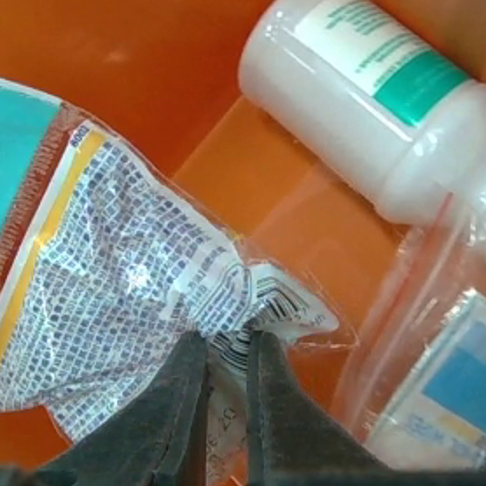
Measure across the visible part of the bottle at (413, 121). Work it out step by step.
True span ≈ 4.2 cm
Edge pixels: (355, 188), (459, 70)
Span in the image = √((459 − 355)² + (188 − 70)²) = 157 px
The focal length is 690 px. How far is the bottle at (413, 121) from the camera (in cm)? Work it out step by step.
Depth = focal length × true span / span in the image = 690 × 4.2 / 157 = 18.5 cm
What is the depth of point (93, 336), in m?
0.144
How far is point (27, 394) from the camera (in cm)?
14.9
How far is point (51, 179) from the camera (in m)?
0.134
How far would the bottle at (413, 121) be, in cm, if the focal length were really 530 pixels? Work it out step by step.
Depth = focal length × true span / span in the image = 530 × 4.2 / 157 = 14.2 cm
